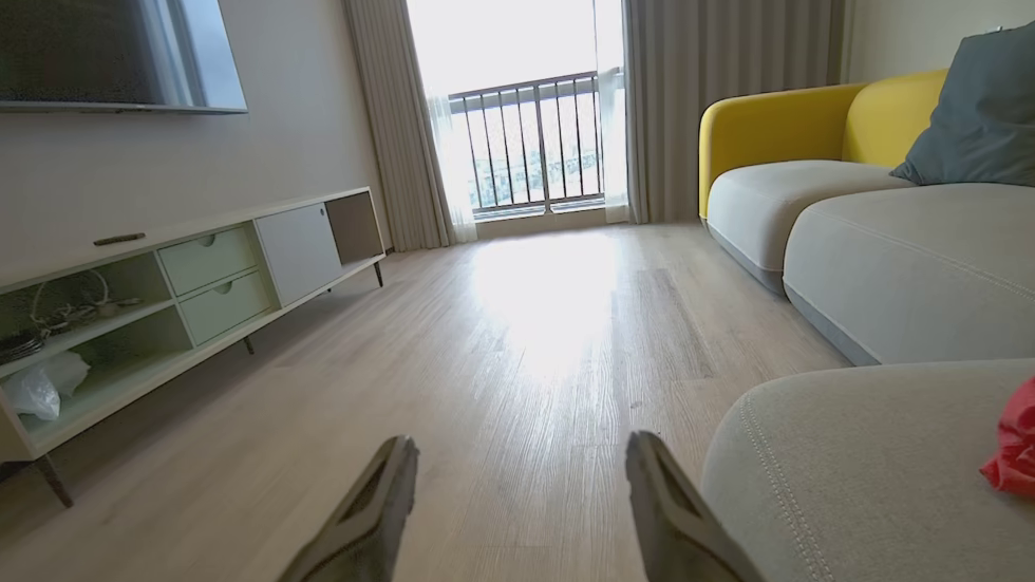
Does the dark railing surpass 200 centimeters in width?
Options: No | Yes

No

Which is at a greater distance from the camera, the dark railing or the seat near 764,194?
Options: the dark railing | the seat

the dark railing

